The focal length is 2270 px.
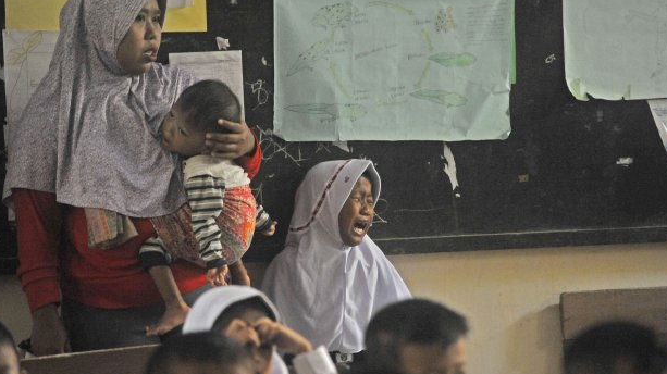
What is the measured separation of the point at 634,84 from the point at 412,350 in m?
3.04

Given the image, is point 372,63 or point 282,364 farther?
point 372,63

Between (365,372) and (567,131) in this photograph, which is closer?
(365,372)

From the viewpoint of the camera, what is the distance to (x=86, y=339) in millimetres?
6079

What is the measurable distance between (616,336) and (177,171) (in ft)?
5.61

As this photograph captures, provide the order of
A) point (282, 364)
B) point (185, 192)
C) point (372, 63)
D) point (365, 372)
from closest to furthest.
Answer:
point (365, 372) < point (282, 364) < point (185, 192) < point (372, 63)

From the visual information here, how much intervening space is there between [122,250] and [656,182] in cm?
256

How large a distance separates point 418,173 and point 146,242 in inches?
70.7

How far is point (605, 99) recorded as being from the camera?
25.6ft

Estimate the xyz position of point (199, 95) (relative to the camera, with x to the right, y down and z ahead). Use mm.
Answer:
(-346, -238, 5863)

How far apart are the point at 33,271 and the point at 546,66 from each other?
7.91 ft

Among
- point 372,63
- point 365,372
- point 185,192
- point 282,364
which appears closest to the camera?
point 365,372

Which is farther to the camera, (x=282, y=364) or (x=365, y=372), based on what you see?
(x=282, y=364)

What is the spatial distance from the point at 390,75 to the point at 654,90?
1.01m

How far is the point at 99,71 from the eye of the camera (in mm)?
6083

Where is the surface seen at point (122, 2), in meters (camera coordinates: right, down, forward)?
(-0.55, -0.48, 5.92)

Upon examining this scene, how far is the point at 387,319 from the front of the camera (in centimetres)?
523

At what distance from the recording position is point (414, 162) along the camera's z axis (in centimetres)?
757

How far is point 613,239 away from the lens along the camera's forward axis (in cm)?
786

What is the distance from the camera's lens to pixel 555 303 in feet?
26.0

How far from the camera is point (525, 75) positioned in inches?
303

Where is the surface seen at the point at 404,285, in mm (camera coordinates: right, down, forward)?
(230, 320, 7360)

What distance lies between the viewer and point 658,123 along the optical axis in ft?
25.9
